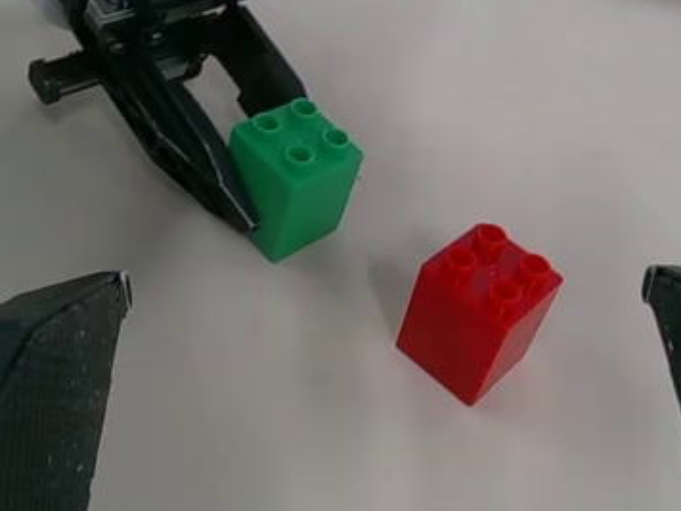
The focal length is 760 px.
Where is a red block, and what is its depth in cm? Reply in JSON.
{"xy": [484, 293], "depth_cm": 21.8}
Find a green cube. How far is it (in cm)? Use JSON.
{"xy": [297, 163], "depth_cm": 24.2}
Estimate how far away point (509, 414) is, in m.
0.236
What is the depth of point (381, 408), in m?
0.231
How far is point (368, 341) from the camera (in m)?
0.249
